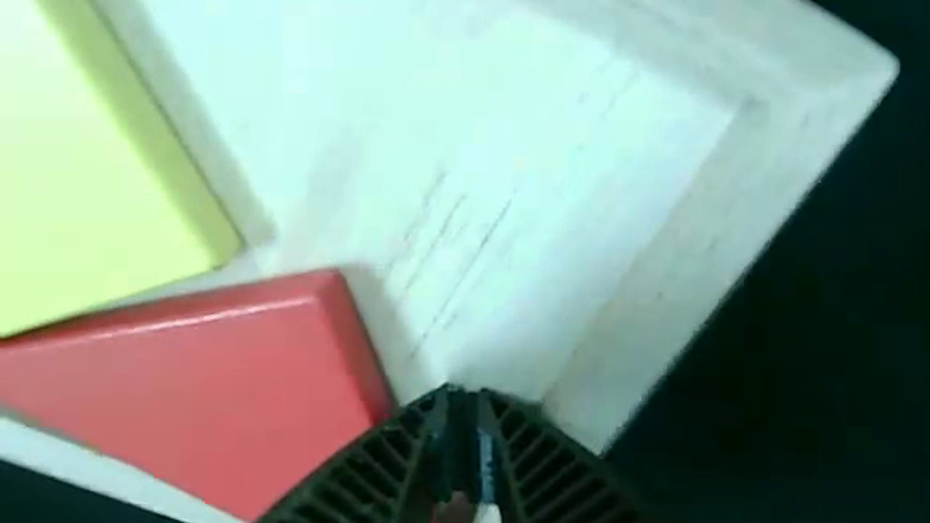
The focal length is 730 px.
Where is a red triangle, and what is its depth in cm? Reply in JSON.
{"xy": [210, 405], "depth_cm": 12.7}
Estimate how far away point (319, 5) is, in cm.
9.7
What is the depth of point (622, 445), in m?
0.133
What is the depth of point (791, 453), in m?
0.129
